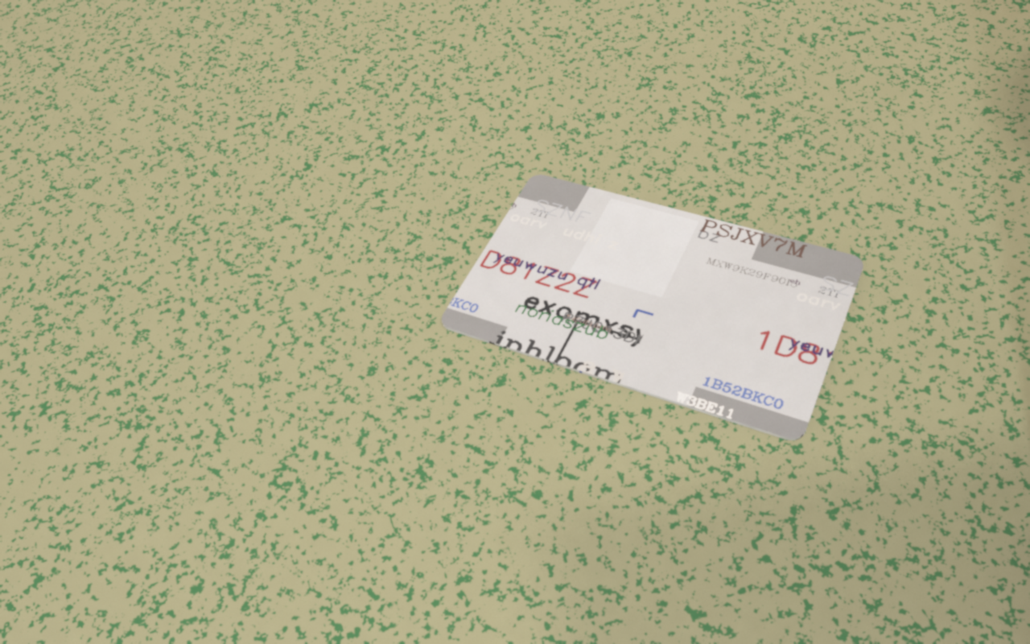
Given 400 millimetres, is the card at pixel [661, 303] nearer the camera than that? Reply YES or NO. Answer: YES
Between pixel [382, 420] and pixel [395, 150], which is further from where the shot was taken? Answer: Pixel [395, 150]
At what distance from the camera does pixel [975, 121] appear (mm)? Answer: ~264 millimetres
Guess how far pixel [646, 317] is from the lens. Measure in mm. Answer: ~234 millimetres
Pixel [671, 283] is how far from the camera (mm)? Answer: ~240 millimetres
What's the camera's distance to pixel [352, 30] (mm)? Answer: ~316 millimetres
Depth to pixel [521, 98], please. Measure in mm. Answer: ~288 millimetres
